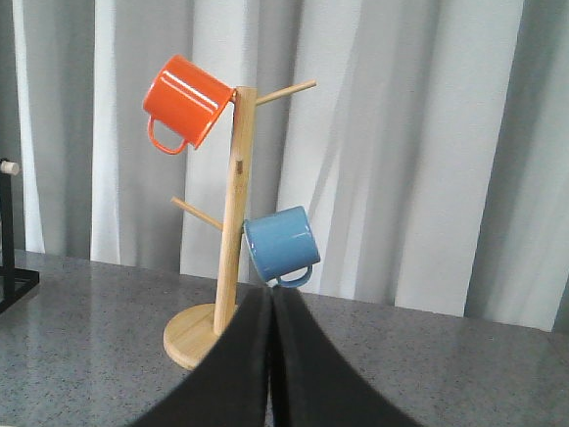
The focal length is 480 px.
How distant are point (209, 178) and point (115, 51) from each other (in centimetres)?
20.8

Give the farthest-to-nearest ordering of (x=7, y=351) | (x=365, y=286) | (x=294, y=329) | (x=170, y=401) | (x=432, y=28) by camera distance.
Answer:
1. (x=365, y=286)
2. (x=432, y=28)
3. (x=7, y=351)
4. (x=294, y=329)
5. (x=170, y=401)

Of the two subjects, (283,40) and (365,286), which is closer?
(283,40)

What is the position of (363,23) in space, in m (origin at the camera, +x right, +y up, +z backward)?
(0.095, 0.229, -0.578)

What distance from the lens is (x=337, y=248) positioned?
2.224 feet

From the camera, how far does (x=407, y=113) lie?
62.2 cm

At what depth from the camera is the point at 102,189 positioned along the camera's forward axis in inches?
27.18

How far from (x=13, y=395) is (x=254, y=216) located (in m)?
0.368

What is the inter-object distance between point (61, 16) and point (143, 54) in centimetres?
12.3

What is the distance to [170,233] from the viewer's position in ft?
2.414

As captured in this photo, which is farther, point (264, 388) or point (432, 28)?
point (432, 28)

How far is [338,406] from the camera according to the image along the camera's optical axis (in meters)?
0.068

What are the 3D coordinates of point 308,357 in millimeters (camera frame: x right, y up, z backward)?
(4, -24, -82)

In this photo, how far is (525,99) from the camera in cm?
59.4

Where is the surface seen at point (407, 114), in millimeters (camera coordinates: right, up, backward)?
(159, 129, -623)

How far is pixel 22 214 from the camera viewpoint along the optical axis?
73.2cm

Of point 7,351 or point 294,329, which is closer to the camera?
point 294,329

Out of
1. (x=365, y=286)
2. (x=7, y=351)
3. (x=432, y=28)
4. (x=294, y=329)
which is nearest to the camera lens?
(x=294, y=329)

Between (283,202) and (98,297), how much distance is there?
0.901 feet

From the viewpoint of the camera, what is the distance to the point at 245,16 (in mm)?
618

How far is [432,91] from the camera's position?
1.949 ft

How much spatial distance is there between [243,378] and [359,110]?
567 millimetres

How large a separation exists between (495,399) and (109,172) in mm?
561
